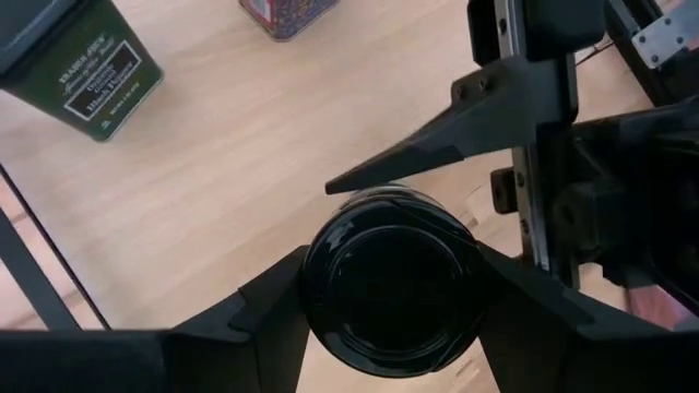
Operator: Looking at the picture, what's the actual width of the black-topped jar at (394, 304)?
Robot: 4.3 cm
